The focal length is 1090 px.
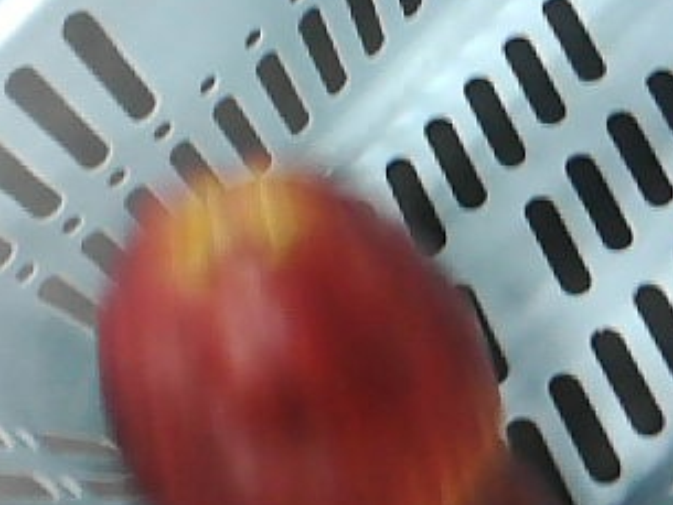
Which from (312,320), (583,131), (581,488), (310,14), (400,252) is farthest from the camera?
(583,131)

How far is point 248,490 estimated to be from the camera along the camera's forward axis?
0.20m

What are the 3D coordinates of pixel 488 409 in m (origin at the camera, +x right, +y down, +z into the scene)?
(0.031, 0.032, 0.225)

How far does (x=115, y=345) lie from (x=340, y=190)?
0.176 feet

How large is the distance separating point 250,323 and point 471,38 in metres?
0.17

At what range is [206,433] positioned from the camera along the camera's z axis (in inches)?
7.91

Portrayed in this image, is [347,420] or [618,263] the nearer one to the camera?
[347,420]

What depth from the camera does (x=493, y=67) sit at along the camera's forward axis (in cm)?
34.3

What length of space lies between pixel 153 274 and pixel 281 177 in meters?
0.03

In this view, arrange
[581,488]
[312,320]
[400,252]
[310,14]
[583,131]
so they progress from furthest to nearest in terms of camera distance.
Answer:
[583,131]
[581,488]
[310,14]
[400,252]
[312,320]

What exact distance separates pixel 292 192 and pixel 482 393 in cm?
5.7

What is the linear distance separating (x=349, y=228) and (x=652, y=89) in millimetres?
170

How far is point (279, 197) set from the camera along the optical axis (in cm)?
20.6

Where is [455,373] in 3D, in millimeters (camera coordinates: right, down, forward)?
(23, 24, 214)

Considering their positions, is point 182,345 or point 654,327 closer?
point 182,345

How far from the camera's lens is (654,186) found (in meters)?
0.33

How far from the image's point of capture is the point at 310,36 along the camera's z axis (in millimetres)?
293

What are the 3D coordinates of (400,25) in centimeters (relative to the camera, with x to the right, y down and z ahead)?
(1.8, -6.5, 31.6)

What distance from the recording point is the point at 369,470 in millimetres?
203

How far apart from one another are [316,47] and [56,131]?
8.8cm

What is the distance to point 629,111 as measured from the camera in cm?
33.7

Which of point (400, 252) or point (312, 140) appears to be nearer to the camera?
point (400, 252)

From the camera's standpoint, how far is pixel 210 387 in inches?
7.79
